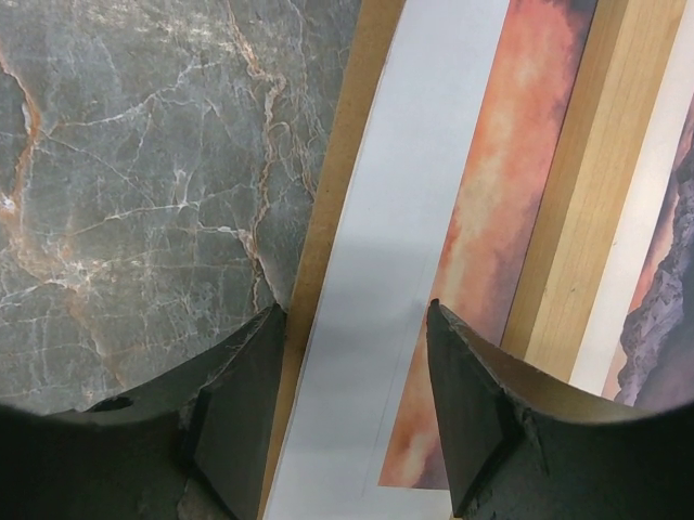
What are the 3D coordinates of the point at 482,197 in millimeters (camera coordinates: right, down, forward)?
(46, -21, 157)

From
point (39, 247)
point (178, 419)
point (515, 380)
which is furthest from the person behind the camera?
point (39, 247)

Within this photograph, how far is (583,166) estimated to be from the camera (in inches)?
5.85

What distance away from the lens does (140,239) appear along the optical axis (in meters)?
0.141

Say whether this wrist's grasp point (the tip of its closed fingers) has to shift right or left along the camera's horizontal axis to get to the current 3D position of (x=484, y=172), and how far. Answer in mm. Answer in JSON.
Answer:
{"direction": "right", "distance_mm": 44}

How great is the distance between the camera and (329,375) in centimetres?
15.8

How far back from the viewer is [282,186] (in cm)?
14.6

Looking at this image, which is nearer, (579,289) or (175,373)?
(175,373)

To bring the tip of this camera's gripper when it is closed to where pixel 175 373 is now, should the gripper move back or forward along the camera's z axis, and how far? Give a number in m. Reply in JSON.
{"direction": "back", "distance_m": 0.058}

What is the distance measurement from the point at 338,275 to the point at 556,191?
78 mm

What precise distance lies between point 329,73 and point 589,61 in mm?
86

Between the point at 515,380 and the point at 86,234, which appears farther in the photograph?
the point at 86,234

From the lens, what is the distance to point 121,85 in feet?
0.432

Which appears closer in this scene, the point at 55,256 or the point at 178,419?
the point at 178,419

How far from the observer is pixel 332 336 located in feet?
0.511

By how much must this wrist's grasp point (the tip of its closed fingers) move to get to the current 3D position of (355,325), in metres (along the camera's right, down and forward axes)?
(0.001, 0.005, 0.007)

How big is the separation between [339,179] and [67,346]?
0.096 m

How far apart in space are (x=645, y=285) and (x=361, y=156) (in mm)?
124

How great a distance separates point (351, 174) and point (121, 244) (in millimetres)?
72

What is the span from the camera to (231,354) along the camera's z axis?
0.100 metres

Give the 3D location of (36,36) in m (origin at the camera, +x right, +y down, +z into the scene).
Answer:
(-0.082, -0.059, 0.125)

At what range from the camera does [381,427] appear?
0.166 m

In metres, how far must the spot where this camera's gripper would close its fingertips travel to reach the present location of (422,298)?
0.026

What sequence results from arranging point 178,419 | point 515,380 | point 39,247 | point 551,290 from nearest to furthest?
1. point 178,419
2. point 515,380
3. point 39,247
4. point 551,290

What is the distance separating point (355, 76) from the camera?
0.464ft

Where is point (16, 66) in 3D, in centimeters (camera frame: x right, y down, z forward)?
(-8.7, -5.1, 12.6)
